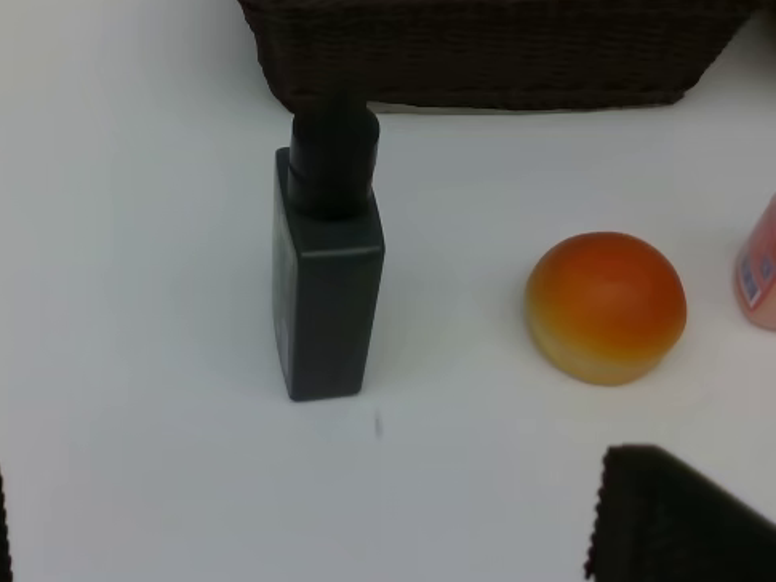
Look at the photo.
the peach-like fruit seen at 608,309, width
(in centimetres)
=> roughly 6.6 cm
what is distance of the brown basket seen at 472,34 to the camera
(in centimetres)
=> roughly 50.5 cm
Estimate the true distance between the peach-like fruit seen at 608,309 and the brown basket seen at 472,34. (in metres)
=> roughly 0.170 m
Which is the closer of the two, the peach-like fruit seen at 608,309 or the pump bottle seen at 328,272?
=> the pump bottle
